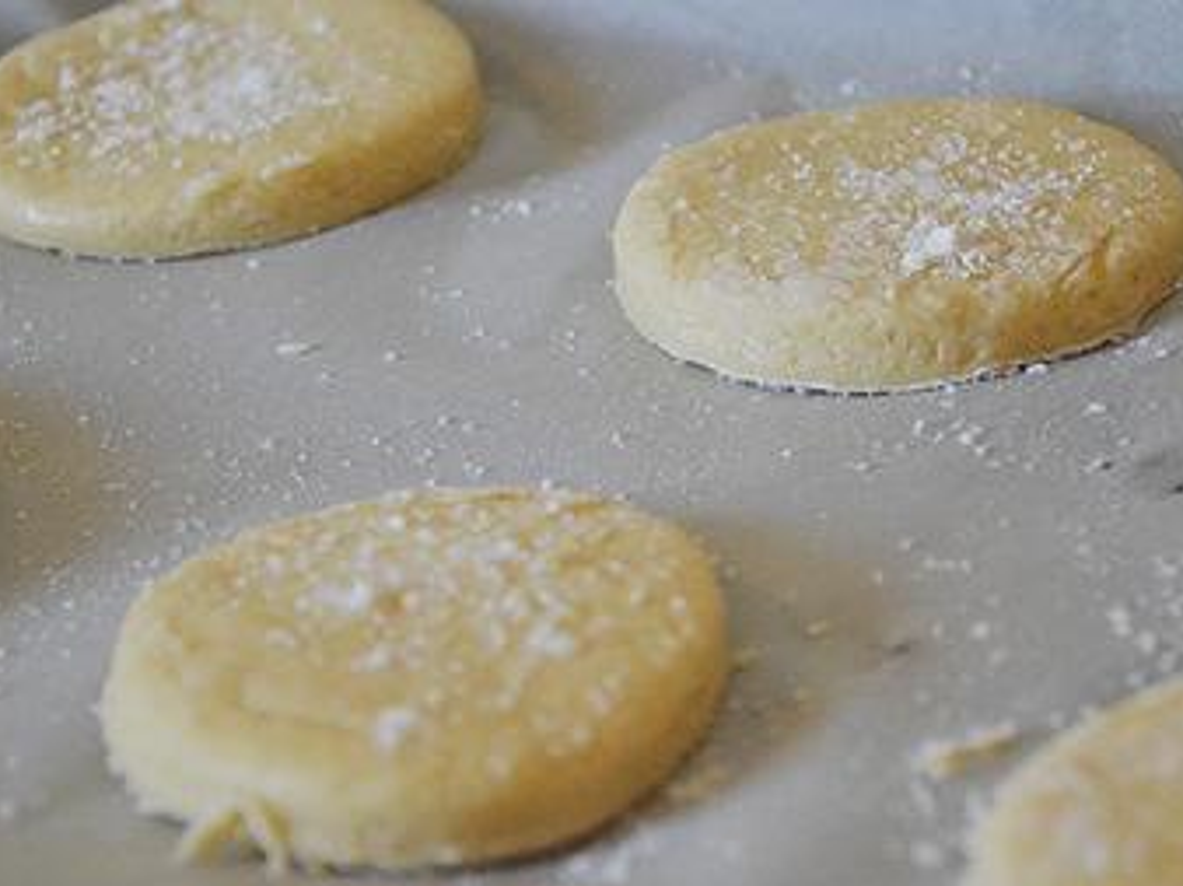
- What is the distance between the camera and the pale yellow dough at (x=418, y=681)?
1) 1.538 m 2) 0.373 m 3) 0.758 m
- 2)
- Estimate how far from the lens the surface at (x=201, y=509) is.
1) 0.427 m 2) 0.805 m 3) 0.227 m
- 1)
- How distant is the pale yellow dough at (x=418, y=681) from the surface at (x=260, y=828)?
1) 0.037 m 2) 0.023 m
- 2)
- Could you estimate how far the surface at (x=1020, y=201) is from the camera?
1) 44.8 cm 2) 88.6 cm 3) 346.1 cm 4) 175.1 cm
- 1)
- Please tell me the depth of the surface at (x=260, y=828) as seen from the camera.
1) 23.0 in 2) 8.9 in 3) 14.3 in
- 3)
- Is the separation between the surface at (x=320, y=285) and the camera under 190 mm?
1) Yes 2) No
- 2)
